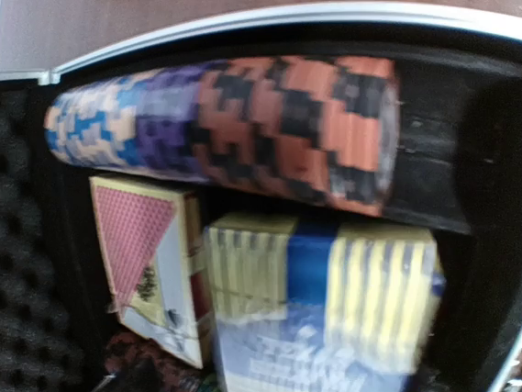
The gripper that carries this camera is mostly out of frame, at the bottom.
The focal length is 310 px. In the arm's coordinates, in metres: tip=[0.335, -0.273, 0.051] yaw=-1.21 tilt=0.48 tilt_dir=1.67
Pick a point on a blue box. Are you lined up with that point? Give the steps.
Blue box: pixel (327, 330)
Spot straight below the gripper: (283, 380)
Offset right in the picture: about 0.012 m
Offset up in the picture: about 0.023 m
Picture right, in the arm's axes = (cos(yaw), sin(yaw)) = (cos(-1.21), sin(-1.21)) = (0.353, -0.936)
Picture up, in the arm's axes = (-sin(yaw), cos(yaw)) = (0.936, 0.353)
Move = offset right * picture right + offset up * picture up = 0.012 * (0.353, -0.936) + 0.023 * (0.936, 0.353) = (0.026, -0.003) m
Goal = tip + move = (0.335, -0.273) + (0.026, -0.003) = (0.361, -0.276) m
Length of the move = sqrt(0.026^2 + (-0.003)^2) = 0.026 m
Lined up (within 0.02 m)? 0.026 >= 0.02, so no
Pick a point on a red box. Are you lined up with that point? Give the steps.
Red box: pixel (148, 266)
Spot straight below the gripper: (283, 380)
Offset right in the picture: about -0.075 m
Offset up in the picture: about 0.020 m
Picture right, in the arm's axes = (cos(yaw), sin(yaw)) = (cos(-1.21), sin(-1.21)) = (0.353, -0.936)
Picture up, in the arm's axes = (-sin(yaw), cos(yaw)) = (0.936, 0.353)
Move = offset right * picture right + offset up * picture up = -0.075 * (0.353, -0.936) + 0.020 * (0.936, 0.353) = (-0.008, 0.077) m
Goal = tip + move = (0.335, -0.273) + (-0.008, 0.077) = (0.327, -0.196) m
Length of the move = sqrt((-0.008)^2 + 0.077^2) = 0.077 m
Lined up (within 0.02 m)? 0.077 >= 0.02, so no
